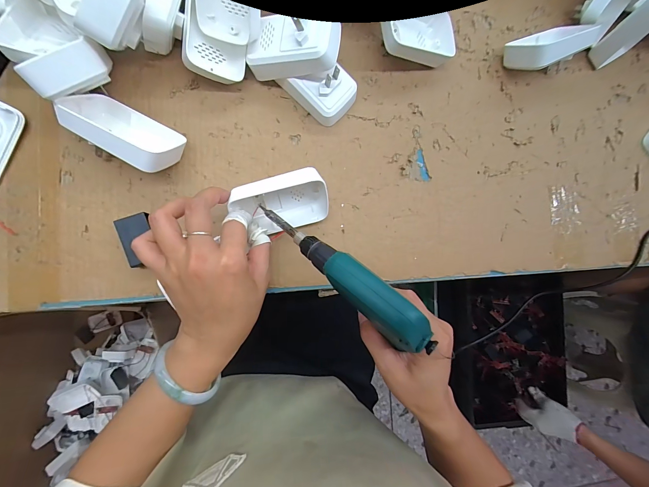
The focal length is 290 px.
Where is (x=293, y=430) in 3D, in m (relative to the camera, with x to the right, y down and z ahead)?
(-0.028, 0.168, 0.258)

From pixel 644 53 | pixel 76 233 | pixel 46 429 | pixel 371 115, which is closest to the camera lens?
pixel 76 233

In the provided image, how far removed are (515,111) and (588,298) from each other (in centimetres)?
123.8

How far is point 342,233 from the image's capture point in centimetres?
32.8

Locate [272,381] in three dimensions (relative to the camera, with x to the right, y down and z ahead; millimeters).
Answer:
(-63, 166, 345)

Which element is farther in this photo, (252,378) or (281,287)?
(252,378)

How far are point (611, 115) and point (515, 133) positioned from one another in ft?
0.489

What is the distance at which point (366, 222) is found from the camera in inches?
13.09

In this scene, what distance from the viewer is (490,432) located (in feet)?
3.865

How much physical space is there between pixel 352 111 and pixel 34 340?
1.021 m

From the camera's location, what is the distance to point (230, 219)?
0.240 metres

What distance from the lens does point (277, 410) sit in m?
0.278

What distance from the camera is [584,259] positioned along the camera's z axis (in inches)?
14.59

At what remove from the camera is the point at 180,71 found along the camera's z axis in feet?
1.011

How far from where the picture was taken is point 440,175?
1.149 ft

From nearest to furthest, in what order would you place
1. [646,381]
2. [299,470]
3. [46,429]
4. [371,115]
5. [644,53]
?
[299,470] → [371,115] → [644,53] → [646,381] → [46,429]

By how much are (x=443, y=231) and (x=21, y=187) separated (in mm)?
448

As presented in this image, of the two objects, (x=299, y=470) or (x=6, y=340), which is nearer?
(x=299, y=470)

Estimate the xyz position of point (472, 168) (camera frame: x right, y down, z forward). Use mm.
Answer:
(185, -95, 359)

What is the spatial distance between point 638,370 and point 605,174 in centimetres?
70.8

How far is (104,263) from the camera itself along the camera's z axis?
0.943 ft

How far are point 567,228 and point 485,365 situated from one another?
0.703 metres
